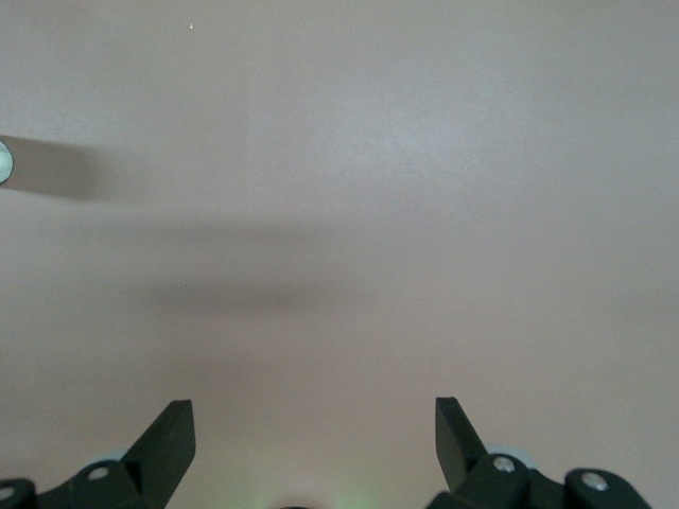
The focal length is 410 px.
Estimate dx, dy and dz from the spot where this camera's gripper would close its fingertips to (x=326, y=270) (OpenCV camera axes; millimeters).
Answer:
(-13, -38, 453)

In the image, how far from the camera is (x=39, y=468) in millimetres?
679

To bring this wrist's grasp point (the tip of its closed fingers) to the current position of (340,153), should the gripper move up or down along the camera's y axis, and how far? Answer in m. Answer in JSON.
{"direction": "up", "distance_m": 0.206}

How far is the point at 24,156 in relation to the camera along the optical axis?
0.578 metres

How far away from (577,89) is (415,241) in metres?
0.309

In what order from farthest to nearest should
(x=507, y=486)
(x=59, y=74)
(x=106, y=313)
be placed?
1. (x=106, y=313)
2. (x=59, y=74)
3. (x=507, y=486)

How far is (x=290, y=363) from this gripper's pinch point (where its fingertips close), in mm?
500

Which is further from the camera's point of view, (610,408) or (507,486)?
(610,408)

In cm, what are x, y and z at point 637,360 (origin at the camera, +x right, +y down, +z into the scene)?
(47.2, 16.6, 65.0)

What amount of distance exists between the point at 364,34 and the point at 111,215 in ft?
1.449

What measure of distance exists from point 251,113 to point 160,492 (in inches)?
20.78

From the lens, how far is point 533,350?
0.646 m

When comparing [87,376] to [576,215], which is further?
[87,376]

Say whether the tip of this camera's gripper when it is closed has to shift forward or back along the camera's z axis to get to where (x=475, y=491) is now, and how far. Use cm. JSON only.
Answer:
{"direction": "back", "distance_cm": 6.7}

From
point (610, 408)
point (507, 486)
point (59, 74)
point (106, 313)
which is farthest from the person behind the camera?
point (610, 408)

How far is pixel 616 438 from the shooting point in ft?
2.223

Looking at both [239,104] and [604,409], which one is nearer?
[239,104]

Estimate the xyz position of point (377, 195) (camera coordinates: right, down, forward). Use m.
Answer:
(0.051, -0.088, 0.596)

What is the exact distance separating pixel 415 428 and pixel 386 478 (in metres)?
0.105

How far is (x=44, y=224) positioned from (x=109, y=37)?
282 millimetres

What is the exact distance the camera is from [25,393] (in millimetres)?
651

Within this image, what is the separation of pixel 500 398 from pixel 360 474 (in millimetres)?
266

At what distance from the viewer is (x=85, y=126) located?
0.572 metres

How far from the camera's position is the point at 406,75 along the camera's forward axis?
1.849 feet

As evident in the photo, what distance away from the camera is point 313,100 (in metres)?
0.569

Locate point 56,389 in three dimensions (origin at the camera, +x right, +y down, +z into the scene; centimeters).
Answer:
(-45.7, 21.4, 65.1)

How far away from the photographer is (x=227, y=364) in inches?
25.42
